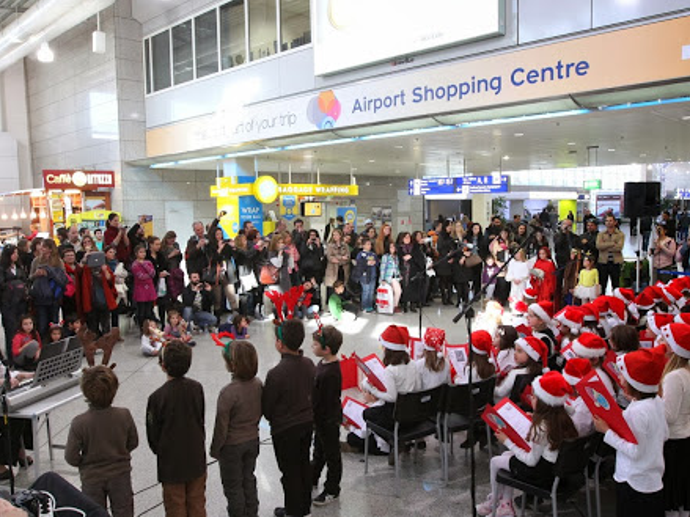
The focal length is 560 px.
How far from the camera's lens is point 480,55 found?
29.3 feet

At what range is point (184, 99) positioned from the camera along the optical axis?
49.8ft

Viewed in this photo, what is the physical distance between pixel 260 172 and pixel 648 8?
1395 cm

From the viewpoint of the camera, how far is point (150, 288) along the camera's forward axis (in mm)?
9469

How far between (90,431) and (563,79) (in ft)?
24.6

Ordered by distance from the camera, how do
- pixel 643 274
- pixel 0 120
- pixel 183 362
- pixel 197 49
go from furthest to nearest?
pixel 0 120, pixel 197 49, pixel 643 274, pixel 183 362

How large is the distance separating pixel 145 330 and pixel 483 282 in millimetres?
6355

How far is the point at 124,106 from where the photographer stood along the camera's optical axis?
53.3ft

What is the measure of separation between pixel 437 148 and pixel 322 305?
534 centimetres

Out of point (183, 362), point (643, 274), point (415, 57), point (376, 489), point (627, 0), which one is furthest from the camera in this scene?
point (643, 274)

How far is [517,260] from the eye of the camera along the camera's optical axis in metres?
10.1

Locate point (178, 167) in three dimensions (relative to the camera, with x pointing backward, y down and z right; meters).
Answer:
(-17.97, -2.87, -5.24)

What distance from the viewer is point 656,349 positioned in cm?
328

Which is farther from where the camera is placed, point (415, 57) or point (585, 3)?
point (415, 57)

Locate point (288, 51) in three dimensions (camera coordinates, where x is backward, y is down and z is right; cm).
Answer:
(-1217, -446, -121)

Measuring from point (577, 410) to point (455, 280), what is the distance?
8.76 m

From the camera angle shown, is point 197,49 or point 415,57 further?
point 197,49

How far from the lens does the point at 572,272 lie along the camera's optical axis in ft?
33.4

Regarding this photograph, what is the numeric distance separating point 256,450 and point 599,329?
3.68m

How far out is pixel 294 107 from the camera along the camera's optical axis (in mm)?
12014

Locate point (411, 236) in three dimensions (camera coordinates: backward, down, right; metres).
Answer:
(-11.77, -0.46, 1.39)

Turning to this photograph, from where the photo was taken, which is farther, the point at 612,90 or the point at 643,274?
the point at 643,274

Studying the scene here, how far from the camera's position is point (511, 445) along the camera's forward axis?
3.53 metres
